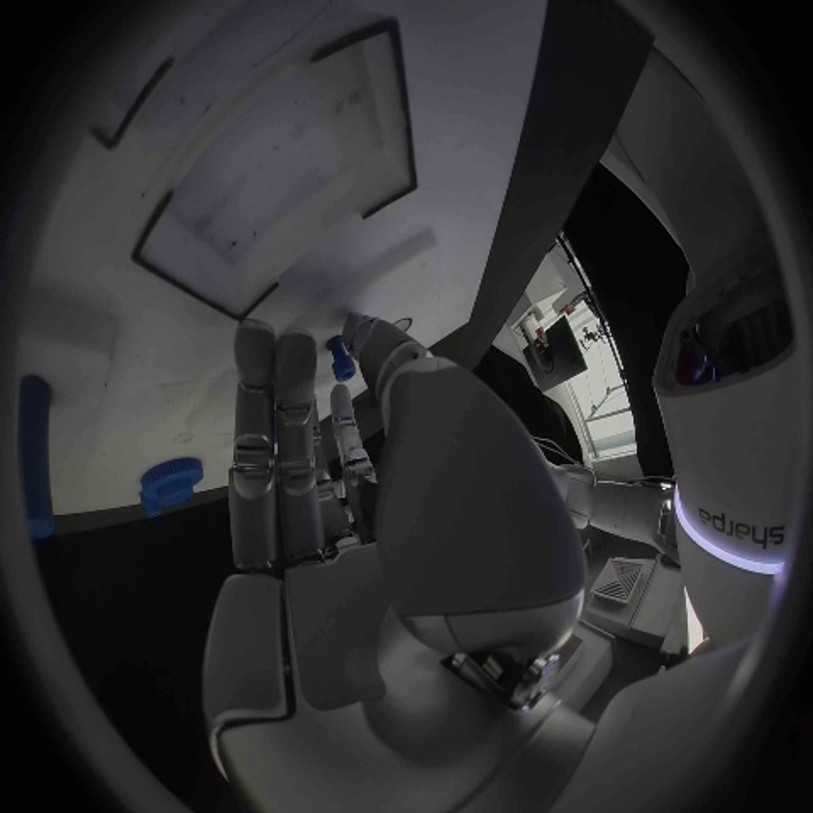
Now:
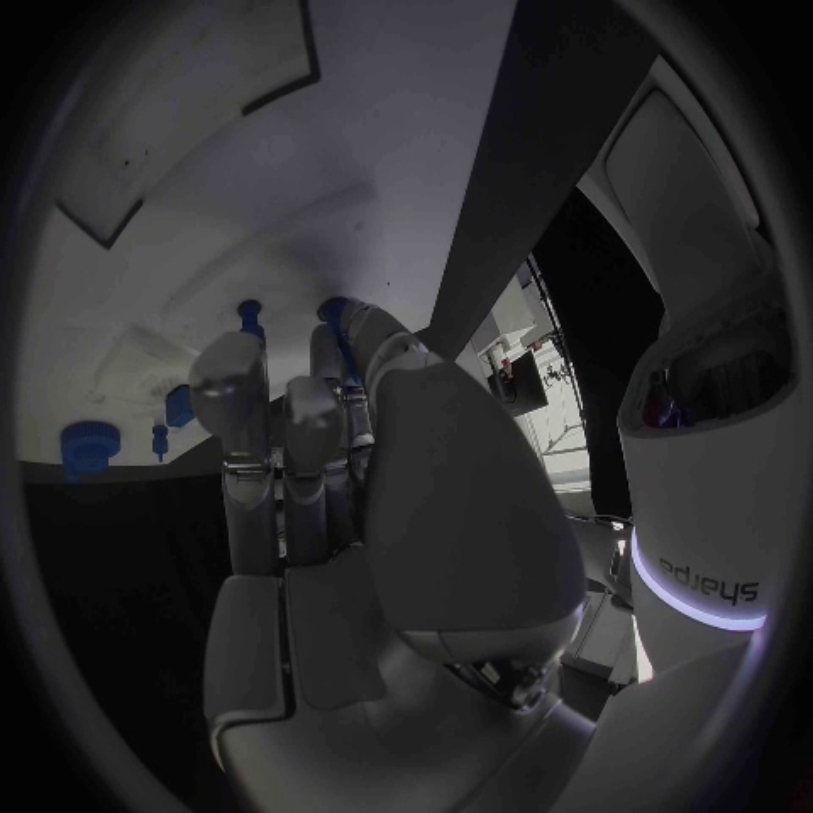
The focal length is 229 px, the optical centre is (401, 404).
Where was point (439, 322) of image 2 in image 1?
[480, 316]
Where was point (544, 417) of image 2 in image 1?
[585, 382]
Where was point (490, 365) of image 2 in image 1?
[524, 336]
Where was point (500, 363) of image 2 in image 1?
[534, 333]
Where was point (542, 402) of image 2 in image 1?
[581, 366]
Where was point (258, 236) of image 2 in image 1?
[347, 287]
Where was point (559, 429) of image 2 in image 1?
[601, 392]
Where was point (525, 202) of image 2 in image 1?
[549, 203]
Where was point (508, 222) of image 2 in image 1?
[536, 222]
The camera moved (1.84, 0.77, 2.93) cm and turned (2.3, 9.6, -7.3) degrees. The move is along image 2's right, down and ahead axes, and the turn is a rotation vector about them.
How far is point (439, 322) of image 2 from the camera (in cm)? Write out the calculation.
Same point in image 1: (480, 316)
Lens distortion: too large to triangulate
Depth ≈ 25.6 cm
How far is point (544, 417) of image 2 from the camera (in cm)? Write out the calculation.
Same point in image 1: (585, 382)
Lens distortion: too large to triangulate
Depth ≈ 333.0 cm
